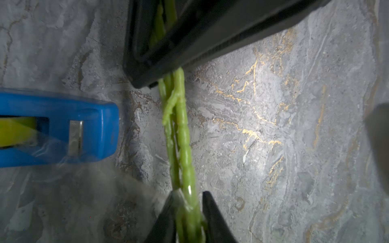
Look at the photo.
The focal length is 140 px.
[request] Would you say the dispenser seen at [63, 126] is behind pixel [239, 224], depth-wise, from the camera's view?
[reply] No
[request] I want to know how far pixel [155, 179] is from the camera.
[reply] 14.6cm
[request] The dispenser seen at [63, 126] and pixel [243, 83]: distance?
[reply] 16.2cm
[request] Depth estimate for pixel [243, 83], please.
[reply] 14.2cm
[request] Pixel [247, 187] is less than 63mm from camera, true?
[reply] No
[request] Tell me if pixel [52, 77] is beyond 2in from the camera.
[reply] Yes
